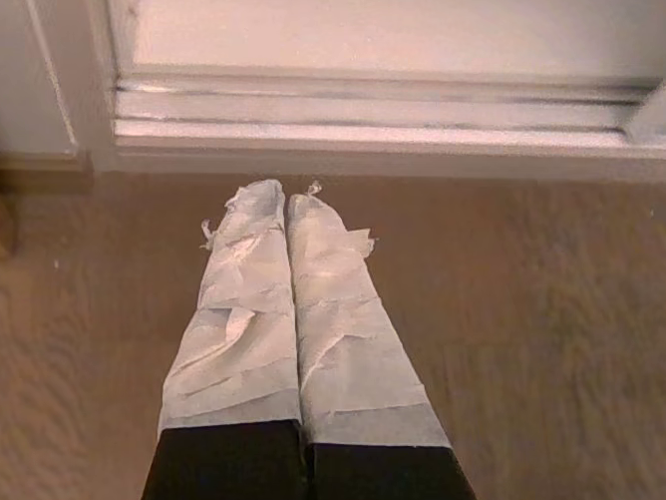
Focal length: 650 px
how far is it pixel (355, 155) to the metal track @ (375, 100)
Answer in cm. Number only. 7.1
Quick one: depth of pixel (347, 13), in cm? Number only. 83.6
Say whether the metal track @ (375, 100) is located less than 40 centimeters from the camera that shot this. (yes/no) No
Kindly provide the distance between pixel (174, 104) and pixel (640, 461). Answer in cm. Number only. 64.9
